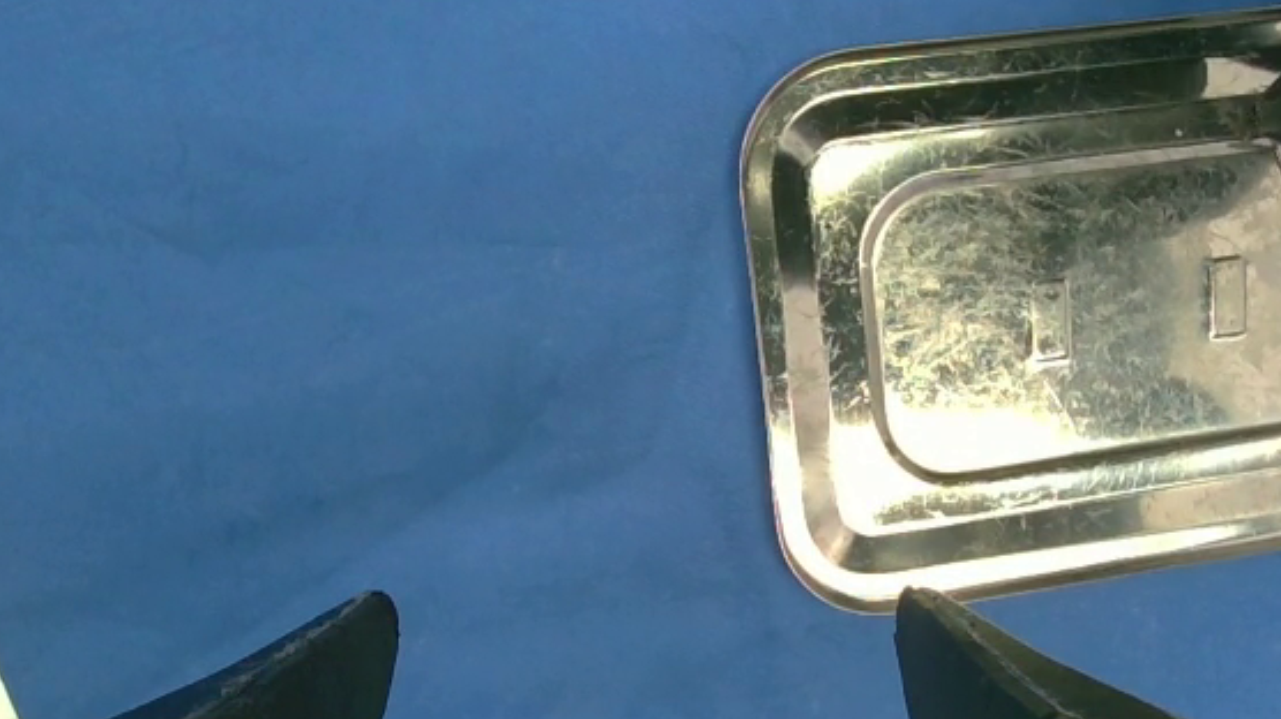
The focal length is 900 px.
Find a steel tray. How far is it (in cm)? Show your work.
Location: (1063, 351)
Endpoints: (1040, 35), (1108, 572)
Apparent size = sqrt((1108 - 1040)^2 + (572 - 35)^2) = 541 px
Actual size ≈ 16.6 cm
Distance from the camera = focal length * actual size / apparent size = 900 * 16.6 / 541 = 27.6 cm
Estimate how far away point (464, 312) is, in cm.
25.4
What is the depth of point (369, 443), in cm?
25.9
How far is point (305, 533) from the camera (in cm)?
26.2
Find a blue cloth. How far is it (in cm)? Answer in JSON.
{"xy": [346, 284], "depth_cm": 24.9}
